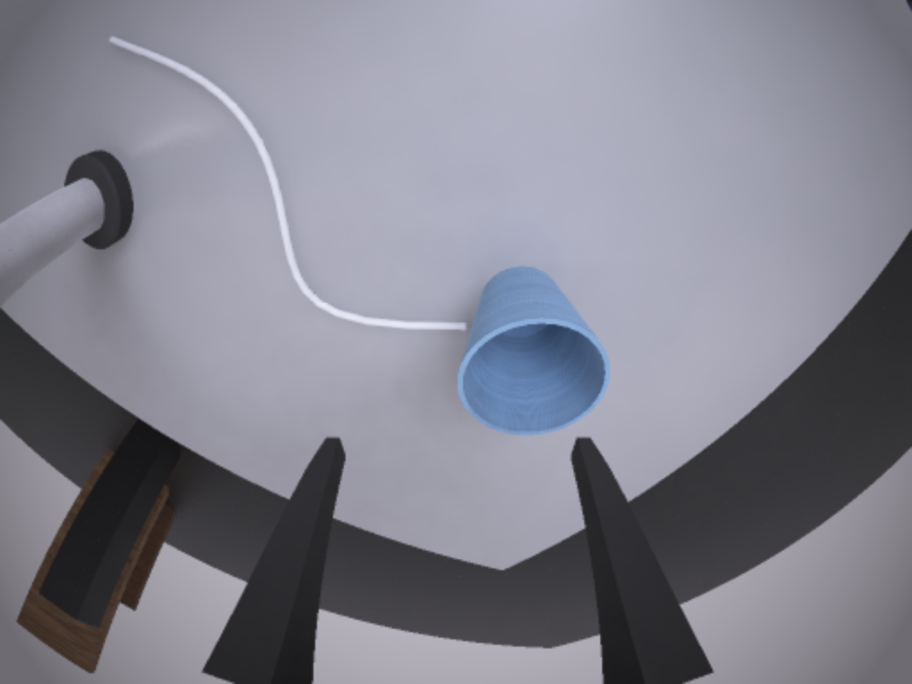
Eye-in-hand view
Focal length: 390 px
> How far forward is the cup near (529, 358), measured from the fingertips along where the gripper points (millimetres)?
Roughly 134 millimetres.
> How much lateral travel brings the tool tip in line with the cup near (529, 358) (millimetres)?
Around 52 millimetres to the right.
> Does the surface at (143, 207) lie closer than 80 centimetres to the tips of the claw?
yes
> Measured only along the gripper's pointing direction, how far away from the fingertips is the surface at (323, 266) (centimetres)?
About 16.9 centimetres, forward only.
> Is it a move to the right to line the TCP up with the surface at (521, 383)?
yes
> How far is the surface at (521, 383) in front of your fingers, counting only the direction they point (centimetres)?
Estimated 11.2 centimetres.
